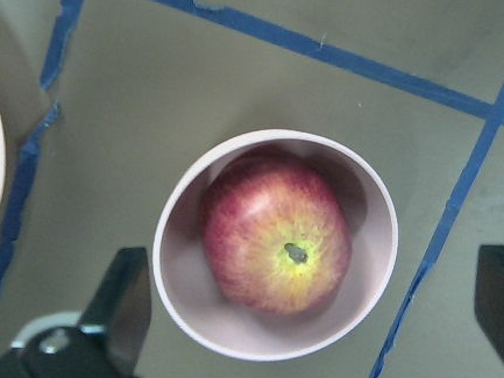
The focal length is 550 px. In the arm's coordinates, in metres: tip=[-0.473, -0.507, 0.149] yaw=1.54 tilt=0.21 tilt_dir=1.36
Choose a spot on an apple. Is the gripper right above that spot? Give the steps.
Apple: at (276, 233)
Where the gripper would land: (251, 152)
Gap right in the image ≈ 0.006 m
Gap up in the image ≈ -0.029 m
Image right, in the arm's axes = (cos(yaw), sin(yaw)) = (cos(1.54), sin(1.54)) = (0.031, 1.000)
Image up, in the arm's axes = (-sin(yaw), cos(yaw)) = (-1.000, 0.031)
Move = gap right × image right + gap up × image up = 0.006 × (0.031, 1.000) + (-0.029) × (-1.000, 0.031) = (0.029, 0.005) m
Goal = tip + move = (-0.473, -0.507) + (0.029, 0.005) = (-0.444, -0.502) m
Length of the move = √(0.029² + 0.005²) = 0.029 m
Lined up (within 0.02 m)? 0.029 ≥ 0.02, so no
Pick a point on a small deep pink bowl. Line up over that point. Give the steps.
Small deep pink bowl: at (227, 328)
Where the gripper would land: (251, 152)
Gap right in the image ≈ -0.016 m
Gap up in the image ≈ -0.087 m
Image right, in the arm's axes = (cos(yaw), sin(yaw)) = (cos(1.54), sin(1.54)) = (0.031, 1.000)
Image up, in the arm's axes = (-sin(yaw), cos(yaw)) = (-1.000, 0.031)
Move = gap right × image right + gap up × image up = -0.016 × (0.031, 1.000) + (-0.087) × (-1.000, 0.031) = (0.087, -0.019) m
Goal = tip + move = (-0.473, -0.507) + (0.087, -0.019) = (-0.386, -0.526) m
Length of the move = √(0.087² + (-0.019)²) = 0.089 m
Lined up before moving (within 0.02 m)? 0.089 ≥ 0.02, so no
